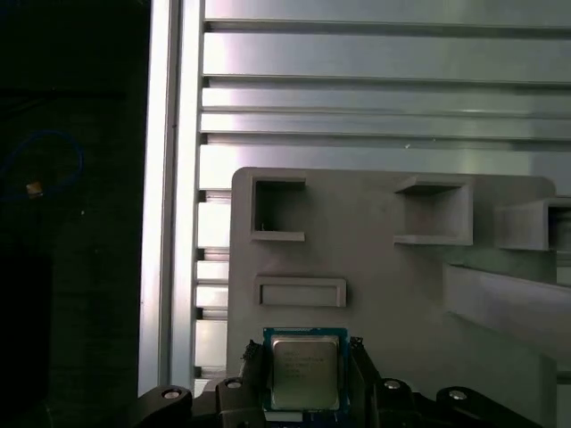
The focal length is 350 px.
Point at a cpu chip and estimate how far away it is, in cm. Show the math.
Location: (306, 360)
Opposite edges: (305, 335), (305, 409)
Apparent size = 409 - 335 = 74 px
Physical size ≈ 3.1 cm
Depth = focal length · physical size / apparent size = 350 · 3.1 / 74 = 14.7 cm
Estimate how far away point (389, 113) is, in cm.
24.4
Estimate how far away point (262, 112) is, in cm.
24.5
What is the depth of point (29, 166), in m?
1.100
